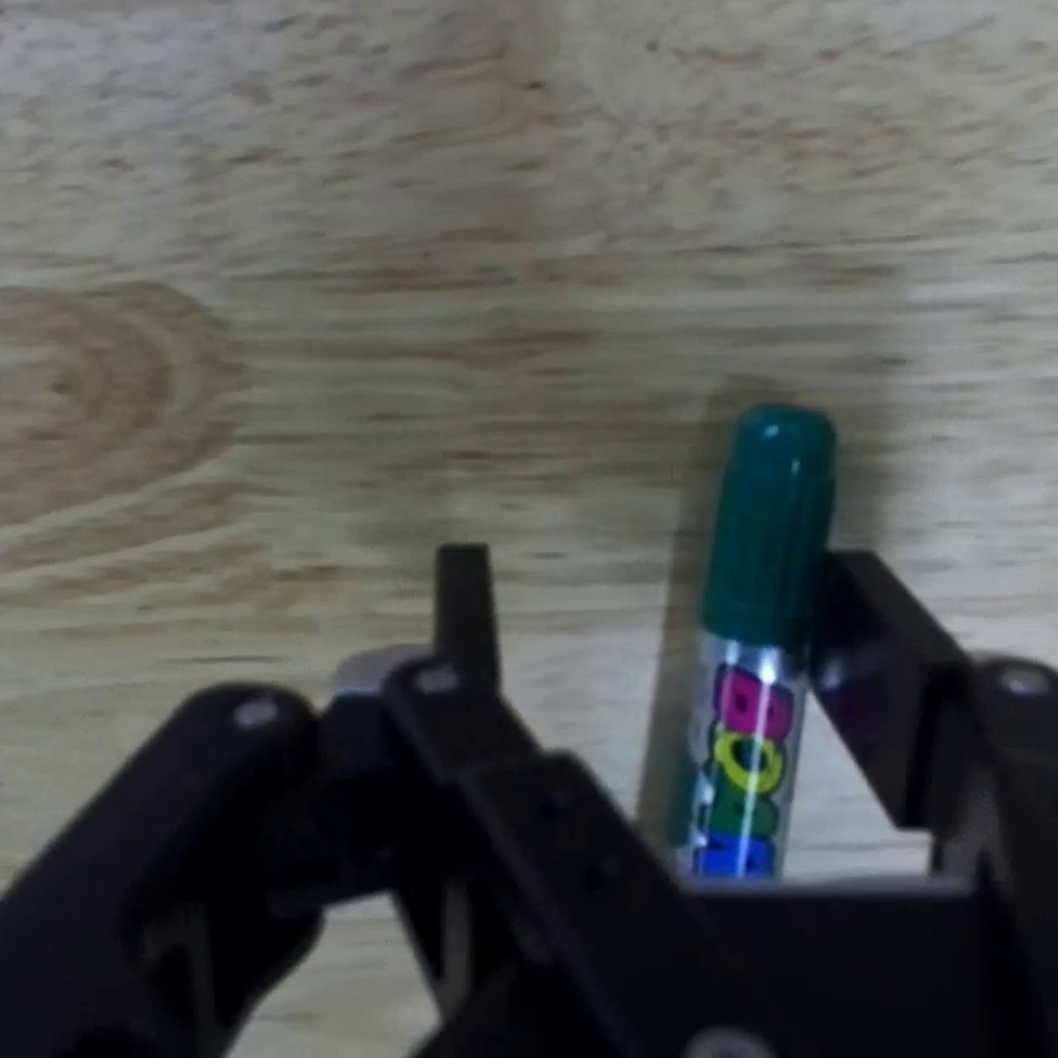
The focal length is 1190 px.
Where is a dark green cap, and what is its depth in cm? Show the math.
Location: (774, 510)
Opposite edges: (752, 644), (791, 406)
Apparent size = √((791 - 752)² + (644 - 406)²) = 241 px
Physical size ≈ 3.5 cm
Depth = focal length × physical size / apparent size = 1190 × 3.5 / 241 = 17.3 cm
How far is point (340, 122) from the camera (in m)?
0.17
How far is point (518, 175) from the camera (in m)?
0.17
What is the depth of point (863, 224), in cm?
17.4
